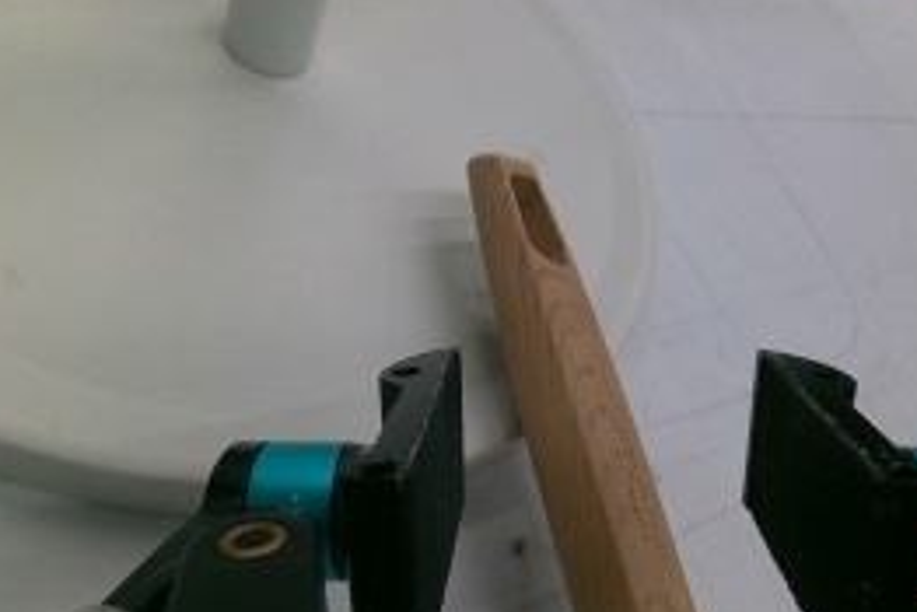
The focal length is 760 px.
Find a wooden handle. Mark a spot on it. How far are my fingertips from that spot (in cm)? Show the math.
Where the fingertips would meet: pixel (600, 431), depth ≈ 11.4 cm
Wooden handle: pixel (610, 529), depth ≈ 12.7 cm
Forward = object depth − fingertip depth = 12.7 − 11.4 = 1.3 cm
Right of the fingertips ≈ 0.3 cm
Down from the fingertips ≈ 1.7 cm
Total distance = √(forward² + right² + down²) = √(1.3² + 0.3² + 1.7²) = 2.2 cm
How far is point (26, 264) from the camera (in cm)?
12.1
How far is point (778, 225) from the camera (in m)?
0.26
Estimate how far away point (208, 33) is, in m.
0.16
